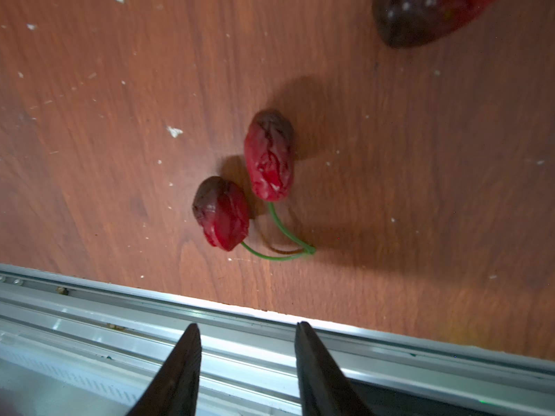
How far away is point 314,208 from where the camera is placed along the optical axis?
11.5 centimetres

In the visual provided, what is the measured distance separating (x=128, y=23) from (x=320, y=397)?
15.3 cm

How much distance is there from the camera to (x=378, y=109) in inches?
3.69

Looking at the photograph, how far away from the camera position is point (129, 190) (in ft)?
0.43

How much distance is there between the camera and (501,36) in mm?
80

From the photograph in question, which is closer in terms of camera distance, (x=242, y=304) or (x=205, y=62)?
(x=205, y=62)

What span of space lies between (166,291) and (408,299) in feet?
0.49

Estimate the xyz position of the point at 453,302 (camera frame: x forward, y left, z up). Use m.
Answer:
(0.122, -0.081, -0.041)

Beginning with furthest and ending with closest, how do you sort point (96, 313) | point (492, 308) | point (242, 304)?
point (96, 313)
point (242, 304)
point (492, 308)

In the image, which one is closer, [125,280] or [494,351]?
[494,351]

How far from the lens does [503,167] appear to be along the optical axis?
0.10 metres

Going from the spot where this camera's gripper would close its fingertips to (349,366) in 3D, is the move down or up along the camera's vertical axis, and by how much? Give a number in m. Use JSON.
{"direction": "down", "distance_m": 0.045}

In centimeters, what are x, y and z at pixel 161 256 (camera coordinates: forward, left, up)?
(14.9, 7.9, -3.0)

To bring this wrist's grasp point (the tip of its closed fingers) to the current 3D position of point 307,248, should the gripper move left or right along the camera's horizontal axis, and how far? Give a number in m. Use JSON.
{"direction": "right", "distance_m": 0.027}

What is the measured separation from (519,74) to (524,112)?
12 millimetres

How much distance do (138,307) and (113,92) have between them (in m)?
0.17

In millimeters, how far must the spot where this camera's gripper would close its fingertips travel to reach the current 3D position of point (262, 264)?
44

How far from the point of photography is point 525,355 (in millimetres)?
126

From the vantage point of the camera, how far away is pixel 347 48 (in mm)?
87

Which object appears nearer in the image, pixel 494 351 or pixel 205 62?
pixel 205 62

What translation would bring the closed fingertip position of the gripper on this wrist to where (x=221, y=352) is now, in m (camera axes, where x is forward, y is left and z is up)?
(0.086, 0.032, -0.057)

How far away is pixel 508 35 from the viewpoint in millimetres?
80

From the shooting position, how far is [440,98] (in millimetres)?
89

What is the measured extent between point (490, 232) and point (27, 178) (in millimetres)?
268

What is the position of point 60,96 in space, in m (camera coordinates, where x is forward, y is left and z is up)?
(0.116, 0.122, 0.059)

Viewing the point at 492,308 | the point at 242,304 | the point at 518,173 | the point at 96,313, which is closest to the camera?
the point at 518,173

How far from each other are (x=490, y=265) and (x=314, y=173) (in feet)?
0.27
